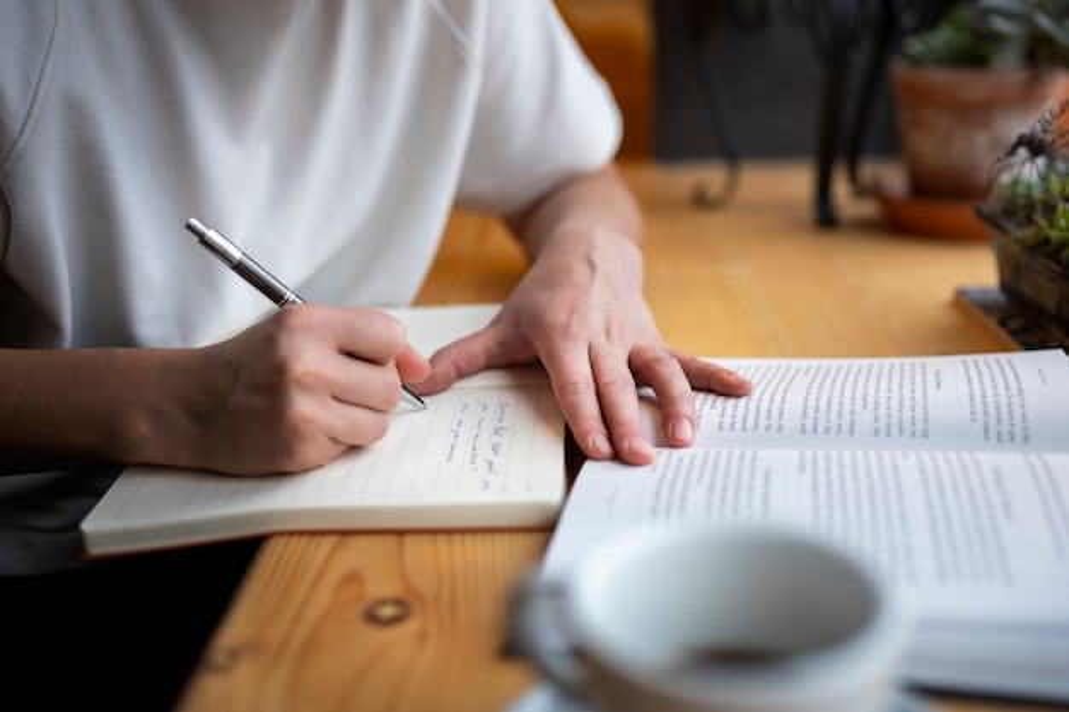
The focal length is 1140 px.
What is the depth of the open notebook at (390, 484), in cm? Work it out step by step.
Endpoints: (84, 518), (567, 487)
True size ≈ 24.6 cm
Size in pixels = √((567 - 84)² + (518 - 487)²) = 484 px
Distance = focal length · true size / size in pixels = 1140 · 24.6 / 484 = 57.9 cm
